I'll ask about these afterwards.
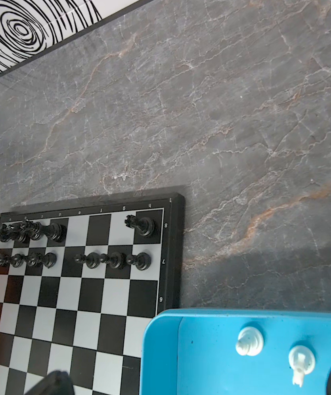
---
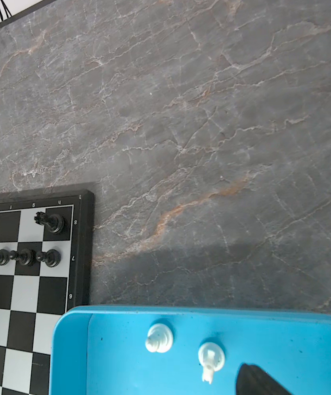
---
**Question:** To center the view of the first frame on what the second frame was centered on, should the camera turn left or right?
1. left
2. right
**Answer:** 2.

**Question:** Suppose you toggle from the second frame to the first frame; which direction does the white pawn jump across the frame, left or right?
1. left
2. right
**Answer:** 2.

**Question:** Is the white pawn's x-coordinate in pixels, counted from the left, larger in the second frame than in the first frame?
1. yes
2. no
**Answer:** 2.

